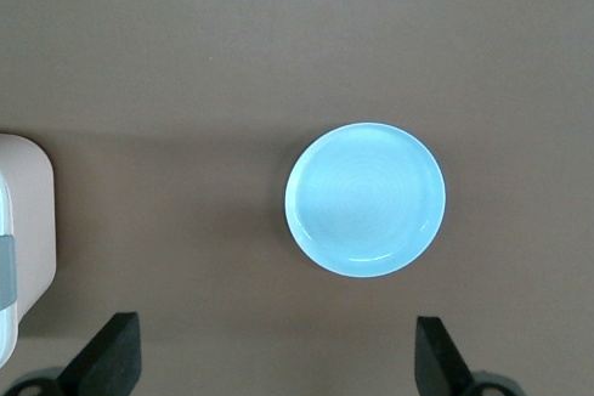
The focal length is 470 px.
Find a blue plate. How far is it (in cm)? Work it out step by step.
Position in the image: (365, 191)
Endpoints: (286, 199), (445, 199)
Span in pixels = 445 - 286 = 159 px
Physical span ≈ 18.5 cm
Distance = focal length * physical span / span in pixels = 470 * 18.5 / 159 = 54.7 cm
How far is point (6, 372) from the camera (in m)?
0.579
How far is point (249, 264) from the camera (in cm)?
56.8
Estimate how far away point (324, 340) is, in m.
0.591
